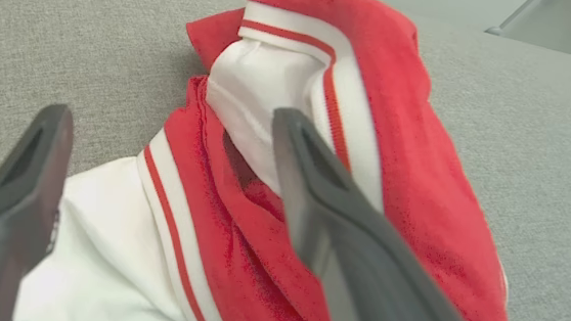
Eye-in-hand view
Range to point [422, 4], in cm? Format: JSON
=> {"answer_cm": 97.9}
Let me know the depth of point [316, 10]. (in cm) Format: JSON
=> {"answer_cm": 20.0}
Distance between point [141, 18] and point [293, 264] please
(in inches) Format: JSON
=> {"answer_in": 7.3}
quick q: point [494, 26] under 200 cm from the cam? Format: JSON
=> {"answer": true}
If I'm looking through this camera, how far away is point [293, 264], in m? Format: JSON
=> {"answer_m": 0.184}
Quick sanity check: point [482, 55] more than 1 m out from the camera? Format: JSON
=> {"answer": false}
